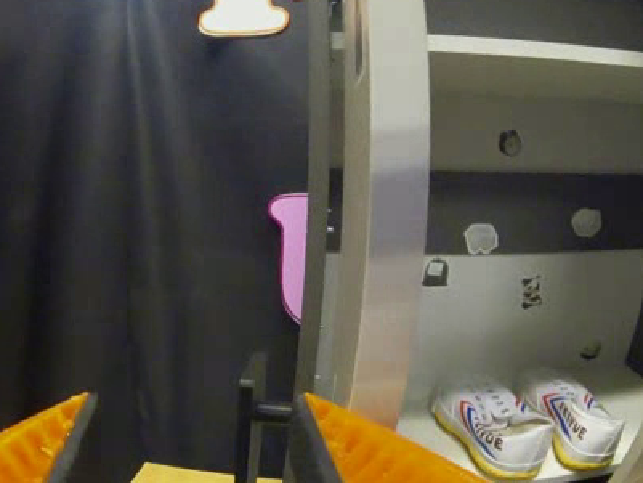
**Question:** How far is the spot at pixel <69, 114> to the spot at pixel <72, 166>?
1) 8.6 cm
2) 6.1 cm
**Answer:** 1

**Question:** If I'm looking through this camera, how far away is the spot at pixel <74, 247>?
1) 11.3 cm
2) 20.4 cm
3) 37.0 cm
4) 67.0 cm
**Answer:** 4

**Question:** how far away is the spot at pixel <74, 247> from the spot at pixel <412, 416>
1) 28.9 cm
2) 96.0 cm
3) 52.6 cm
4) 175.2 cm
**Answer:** 3

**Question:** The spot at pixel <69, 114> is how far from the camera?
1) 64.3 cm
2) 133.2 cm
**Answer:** 1

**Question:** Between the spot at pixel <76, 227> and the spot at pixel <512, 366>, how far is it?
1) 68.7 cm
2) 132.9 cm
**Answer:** 1

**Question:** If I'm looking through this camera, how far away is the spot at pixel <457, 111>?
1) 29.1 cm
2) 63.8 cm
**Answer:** 2

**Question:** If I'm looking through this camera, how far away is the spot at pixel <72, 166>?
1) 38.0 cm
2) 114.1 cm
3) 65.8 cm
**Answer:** 3

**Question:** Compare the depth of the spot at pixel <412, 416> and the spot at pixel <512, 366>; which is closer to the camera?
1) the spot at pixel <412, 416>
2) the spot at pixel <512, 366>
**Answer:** 1

